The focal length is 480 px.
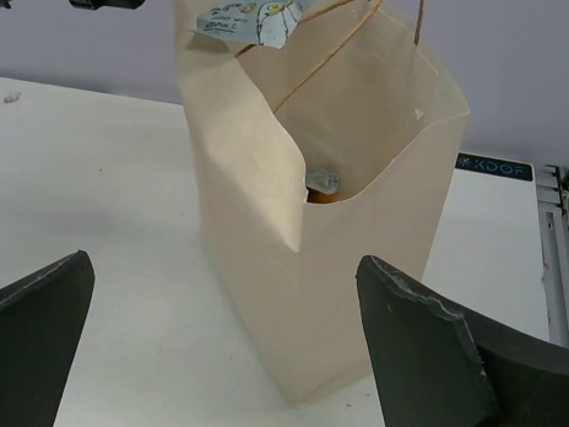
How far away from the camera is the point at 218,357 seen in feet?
1.658

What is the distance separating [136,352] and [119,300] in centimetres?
7.2

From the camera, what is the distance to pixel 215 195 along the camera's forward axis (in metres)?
0.379

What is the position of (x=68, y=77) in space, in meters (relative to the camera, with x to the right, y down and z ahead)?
(-0.380, -0.238, 0.811)

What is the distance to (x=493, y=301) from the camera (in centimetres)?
55.8

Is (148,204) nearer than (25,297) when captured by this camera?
No

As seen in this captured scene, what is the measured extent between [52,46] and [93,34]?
94 millimetres

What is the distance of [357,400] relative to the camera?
480mm

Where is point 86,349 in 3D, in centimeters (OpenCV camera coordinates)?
(-21.6, 14.8, 50.6)

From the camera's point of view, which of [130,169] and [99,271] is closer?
[99,271]

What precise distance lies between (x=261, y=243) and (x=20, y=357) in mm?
218

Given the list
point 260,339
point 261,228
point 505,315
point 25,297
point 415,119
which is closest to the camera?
point 25,297

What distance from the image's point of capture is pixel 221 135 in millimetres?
332

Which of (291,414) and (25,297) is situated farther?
(291,414)

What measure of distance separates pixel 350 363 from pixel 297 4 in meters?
0.309

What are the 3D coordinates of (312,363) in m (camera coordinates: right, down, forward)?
(0.022, 0.125, 0.401)

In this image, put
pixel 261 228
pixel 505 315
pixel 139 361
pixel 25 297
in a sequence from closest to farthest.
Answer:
pixel 25 297 → pixel 261 228 → pixel 139 361 → pixel 505 315

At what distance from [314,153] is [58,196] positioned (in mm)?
366

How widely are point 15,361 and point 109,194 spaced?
589 millimetres

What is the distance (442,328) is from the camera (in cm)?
9.3

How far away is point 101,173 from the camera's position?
678 millimetres

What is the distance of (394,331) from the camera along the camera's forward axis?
119 mm

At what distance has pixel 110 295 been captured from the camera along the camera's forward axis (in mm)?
551
